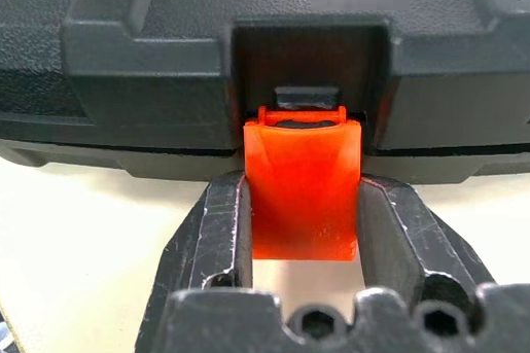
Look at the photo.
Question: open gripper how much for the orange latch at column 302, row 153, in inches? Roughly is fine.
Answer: Around 1 in across.

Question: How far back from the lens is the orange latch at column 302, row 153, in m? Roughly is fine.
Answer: Approximately 0.09 m.

